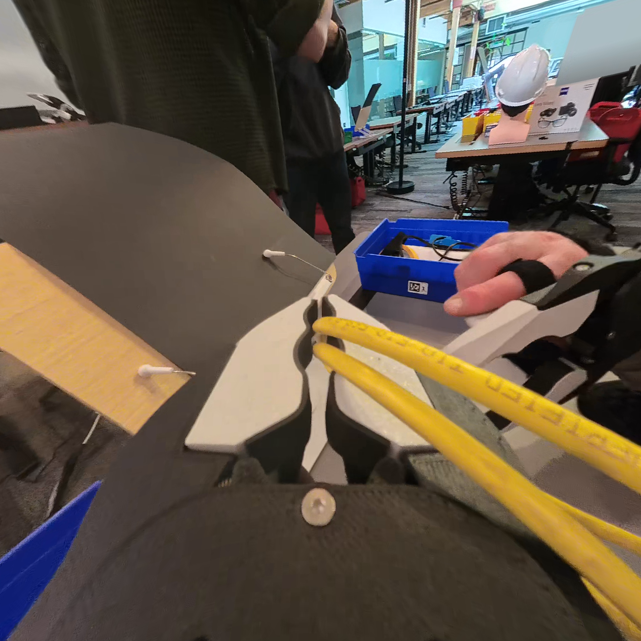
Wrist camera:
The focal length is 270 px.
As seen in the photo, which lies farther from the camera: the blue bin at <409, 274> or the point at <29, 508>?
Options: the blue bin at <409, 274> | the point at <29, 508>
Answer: the point at <29, 508>
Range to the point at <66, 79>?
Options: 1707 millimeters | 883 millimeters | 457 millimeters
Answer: 457 millimeters
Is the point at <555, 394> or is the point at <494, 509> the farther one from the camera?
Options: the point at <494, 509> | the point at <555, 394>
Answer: the point at <555, 394>
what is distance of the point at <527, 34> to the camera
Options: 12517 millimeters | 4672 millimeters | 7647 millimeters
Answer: 4672 millimeters
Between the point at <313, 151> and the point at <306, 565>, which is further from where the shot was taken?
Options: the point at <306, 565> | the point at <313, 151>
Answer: the point at <313, 151>
